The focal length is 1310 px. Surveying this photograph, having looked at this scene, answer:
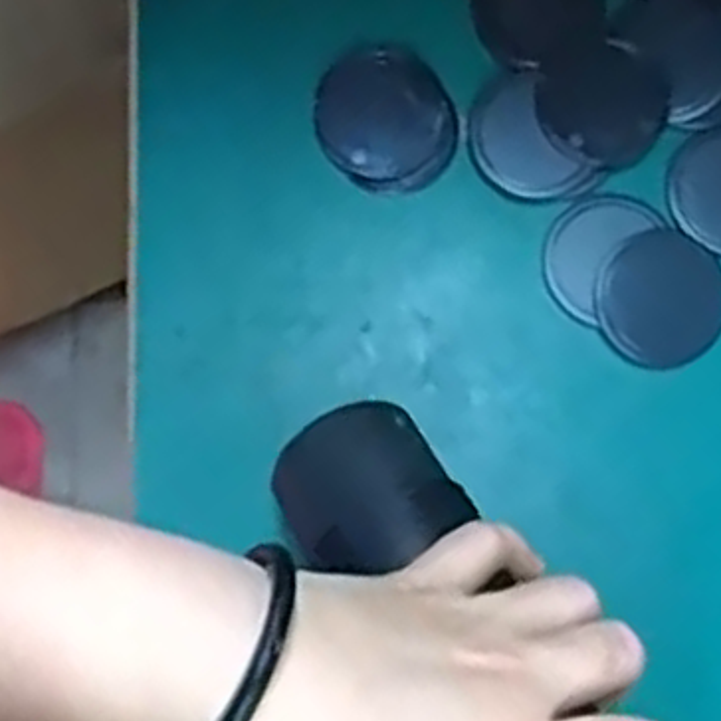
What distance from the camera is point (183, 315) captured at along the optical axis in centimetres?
50.6

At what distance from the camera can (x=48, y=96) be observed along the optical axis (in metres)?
0.87

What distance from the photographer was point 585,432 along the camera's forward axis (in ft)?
1.66

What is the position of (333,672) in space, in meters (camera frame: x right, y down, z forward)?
(-0.007, 0.076, 0.322)

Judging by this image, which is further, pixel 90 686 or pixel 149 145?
pixel 149 145

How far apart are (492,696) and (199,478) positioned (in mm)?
190

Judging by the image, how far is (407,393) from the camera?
0.51 m

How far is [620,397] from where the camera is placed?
50.7cm

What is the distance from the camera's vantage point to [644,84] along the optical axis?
51.2 cm

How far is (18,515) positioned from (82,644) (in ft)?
0.12

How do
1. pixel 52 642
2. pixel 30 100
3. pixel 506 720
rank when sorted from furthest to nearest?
pixel 30 100 > pixel 506 720 > pixel 52 642

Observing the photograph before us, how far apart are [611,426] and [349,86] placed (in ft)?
0.55

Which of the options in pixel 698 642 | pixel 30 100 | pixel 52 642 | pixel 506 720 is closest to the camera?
pixel 52 642

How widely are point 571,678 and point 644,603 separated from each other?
0.16 m

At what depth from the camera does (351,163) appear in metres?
0.52

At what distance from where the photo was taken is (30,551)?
0.30m

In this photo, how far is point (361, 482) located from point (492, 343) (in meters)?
0.10

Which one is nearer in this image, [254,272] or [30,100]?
[254,272]

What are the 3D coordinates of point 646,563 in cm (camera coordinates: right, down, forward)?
(10.9, 7.7, 50.6)

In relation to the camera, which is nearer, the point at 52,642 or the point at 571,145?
the point at 52,642

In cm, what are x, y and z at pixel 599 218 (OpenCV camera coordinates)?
(9.2, -5.5, 50.9)

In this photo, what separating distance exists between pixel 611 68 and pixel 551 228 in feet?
0.22

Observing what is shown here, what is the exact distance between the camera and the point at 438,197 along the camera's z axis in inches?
20.19
